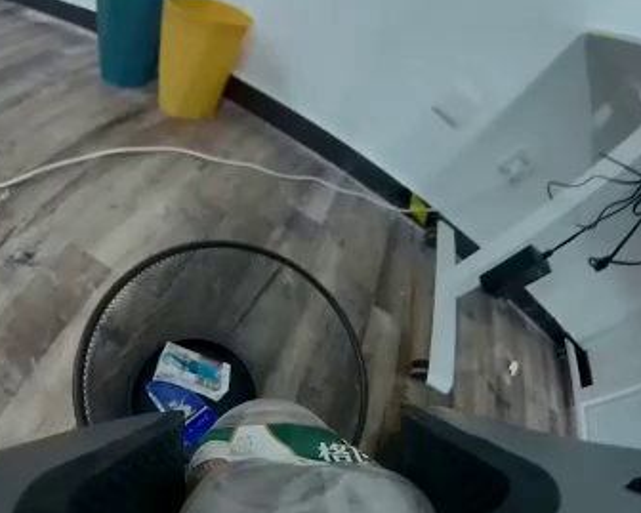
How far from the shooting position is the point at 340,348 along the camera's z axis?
24.19 inches

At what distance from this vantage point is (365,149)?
0.918 metres

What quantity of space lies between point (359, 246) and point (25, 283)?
2.556 ft

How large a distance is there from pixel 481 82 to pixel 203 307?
886 millimetres

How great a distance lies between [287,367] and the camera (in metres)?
0.531

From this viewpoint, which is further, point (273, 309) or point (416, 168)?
point (416, 168)

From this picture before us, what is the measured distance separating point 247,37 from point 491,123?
2.507 ft

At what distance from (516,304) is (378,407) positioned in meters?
0.921

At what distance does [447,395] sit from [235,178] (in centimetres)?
80.3

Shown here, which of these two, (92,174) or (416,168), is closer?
(92,174)

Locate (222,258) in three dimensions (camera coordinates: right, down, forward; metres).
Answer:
(-0.205, 0.003, 0.583)

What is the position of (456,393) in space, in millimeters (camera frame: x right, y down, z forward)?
(381, 372, 719)

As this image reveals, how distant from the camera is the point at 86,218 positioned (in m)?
0.472

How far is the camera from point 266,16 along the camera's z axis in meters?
0.704

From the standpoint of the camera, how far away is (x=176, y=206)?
0.594 m

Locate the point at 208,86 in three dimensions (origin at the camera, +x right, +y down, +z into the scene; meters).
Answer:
(-0.301, -0.479, 0.709)

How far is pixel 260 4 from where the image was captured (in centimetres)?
68.3

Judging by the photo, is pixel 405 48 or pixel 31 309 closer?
pixel 31 309

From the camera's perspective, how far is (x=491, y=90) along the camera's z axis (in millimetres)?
682

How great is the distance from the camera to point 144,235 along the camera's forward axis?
52.0cm

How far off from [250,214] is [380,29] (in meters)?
0.606

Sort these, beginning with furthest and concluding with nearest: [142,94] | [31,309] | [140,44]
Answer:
[142,94], [140,44], [31,309]

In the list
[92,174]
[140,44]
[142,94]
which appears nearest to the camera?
[92,174]
